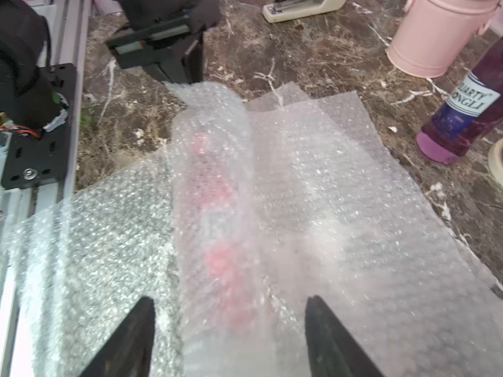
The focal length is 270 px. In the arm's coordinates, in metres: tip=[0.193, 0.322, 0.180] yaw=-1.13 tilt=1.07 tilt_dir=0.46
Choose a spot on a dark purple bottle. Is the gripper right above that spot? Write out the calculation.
Dark purple bottle: at (493, 83)
Where the gripper would land: (232, 338)
Offset right in the picture ≈ 0.237 m
Offset up in the picture ≈ 0.179 m
Picture right, in the arm's axes = (cos(yaw), sin(yaw)) = (cos(-1.13), sin(-1.13)) = (0.427, -0.904)
Picture up, in the arm's axes = (-sin(yaw), cos(yaw)) = (0.904, 0.427)
Move = offset right * picture right + offset up * picture up = 0.237 * (0.427, -0.904) + 0.179 * (0.904, 0.427) = (0.263, -0.138) m
New position = tip + move = (0.193, 0.322) + (0.263, -0.138) = (0.456, 0.184) m
Distance to move = sqrt(0.263^2 + (-0.138)^2) = 0.297 m
Lined up (within 0.02 m)? 0.297 >= 0.02, so no
